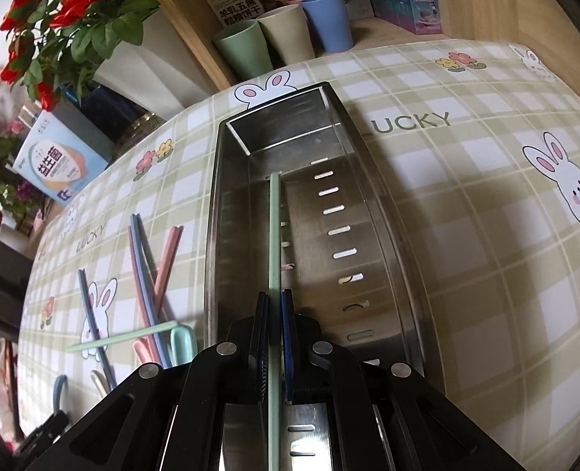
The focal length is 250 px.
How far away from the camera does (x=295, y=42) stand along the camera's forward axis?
295mm

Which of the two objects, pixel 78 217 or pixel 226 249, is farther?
pixel 78 217

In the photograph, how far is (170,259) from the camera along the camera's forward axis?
0.188 metres

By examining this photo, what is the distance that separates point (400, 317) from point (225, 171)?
142 millimetres

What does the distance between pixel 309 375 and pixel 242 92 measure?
0.307 m

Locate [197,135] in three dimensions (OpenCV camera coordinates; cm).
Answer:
(-11.3, -12.5, 27.5)

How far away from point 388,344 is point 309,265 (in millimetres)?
65

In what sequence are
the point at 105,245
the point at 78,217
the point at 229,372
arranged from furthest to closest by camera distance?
the point at 78,217
the point at 105,245
the point at 229,372

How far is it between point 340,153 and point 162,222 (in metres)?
0.174

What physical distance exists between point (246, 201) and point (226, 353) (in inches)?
4.80

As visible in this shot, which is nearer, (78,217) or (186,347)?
(186,347)

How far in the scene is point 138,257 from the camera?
193 millimetres

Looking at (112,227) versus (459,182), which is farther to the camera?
(112,227)

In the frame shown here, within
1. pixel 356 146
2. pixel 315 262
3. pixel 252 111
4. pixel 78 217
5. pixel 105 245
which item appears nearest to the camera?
pixel 356 146

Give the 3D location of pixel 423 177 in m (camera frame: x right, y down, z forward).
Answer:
(0.091, -0.039, 0.148)

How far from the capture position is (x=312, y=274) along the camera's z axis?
0.144m

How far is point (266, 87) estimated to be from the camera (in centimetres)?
26.4

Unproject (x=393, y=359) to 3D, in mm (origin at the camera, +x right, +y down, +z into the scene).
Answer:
(53, 62, 106)

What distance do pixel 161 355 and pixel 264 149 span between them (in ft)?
0.608

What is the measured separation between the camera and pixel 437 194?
13.9 centimetres

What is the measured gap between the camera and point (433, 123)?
16.7cm

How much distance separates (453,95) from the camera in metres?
0.175

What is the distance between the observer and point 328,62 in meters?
0.260
